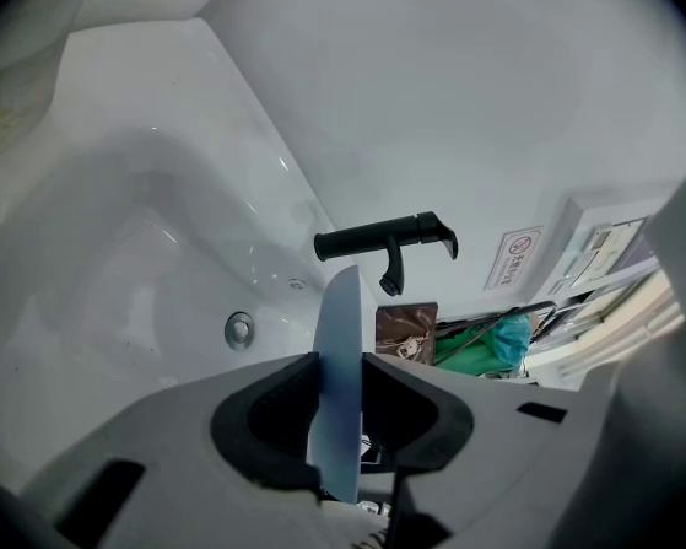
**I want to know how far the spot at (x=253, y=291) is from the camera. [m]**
Roughly 0.288 m from the viewpoint.

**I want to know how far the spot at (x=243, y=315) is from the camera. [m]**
Roughly 0.276 m from the viewpoint.

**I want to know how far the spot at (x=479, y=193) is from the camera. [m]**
Roughly 0.281 m from the viewpoint.

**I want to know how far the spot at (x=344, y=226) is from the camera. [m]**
Roughly 0.363 m from the viewpoint.

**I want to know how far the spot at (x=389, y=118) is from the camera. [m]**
Roughly 0.201 m from the viewpoint.

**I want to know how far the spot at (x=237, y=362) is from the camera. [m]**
Roughly 0.255 m from the viewpoint.

